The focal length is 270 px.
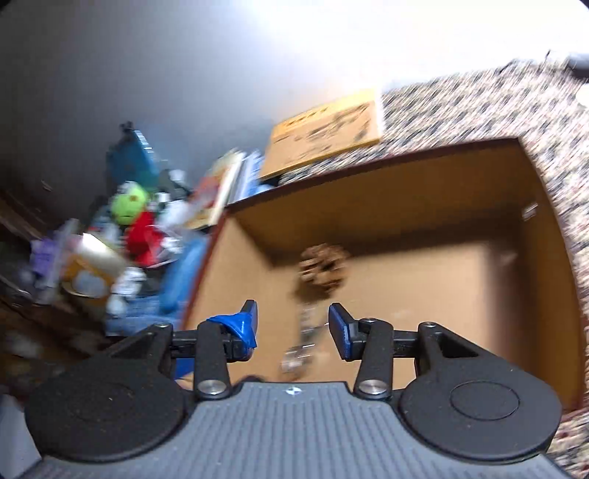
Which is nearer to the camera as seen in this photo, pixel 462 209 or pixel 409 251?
pixel 462 209

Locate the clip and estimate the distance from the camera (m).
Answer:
[302, 339], 0.282 m

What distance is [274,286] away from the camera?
1.138 feet

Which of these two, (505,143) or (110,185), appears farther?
(110,185)

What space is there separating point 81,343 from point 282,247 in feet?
8.43

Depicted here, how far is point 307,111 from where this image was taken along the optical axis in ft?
1.82

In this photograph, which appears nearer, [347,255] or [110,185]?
[347,255]

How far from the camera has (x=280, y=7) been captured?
364 millimetres

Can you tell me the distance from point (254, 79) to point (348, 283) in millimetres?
468

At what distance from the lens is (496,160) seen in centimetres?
17.1

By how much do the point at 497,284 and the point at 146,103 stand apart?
0.80 m

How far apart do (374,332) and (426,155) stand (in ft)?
0.55

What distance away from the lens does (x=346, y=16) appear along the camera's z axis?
360mm

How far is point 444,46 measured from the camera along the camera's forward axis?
1.155 feet

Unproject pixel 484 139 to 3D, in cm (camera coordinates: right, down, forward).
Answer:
(14.7, -7.8, 16.5)

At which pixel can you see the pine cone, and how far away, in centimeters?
(324, 271), 28.3 centimeters

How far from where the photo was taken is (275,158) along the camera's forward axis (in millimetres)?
521

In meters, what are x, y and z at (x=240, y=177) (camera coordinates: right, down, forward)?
(-0.120, -0.138, 0.589)

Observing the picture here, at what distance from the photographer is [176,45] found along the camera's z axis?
44.7 cm
